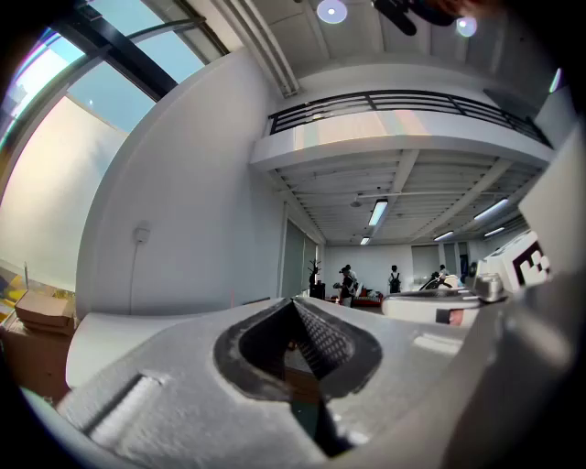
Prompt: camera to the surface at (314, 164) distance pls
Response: 184.4 centimetres.

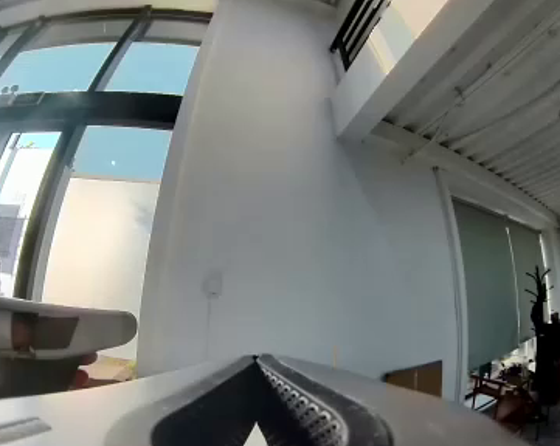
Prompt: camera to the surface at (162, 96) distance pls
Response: 170.5 centimetres.

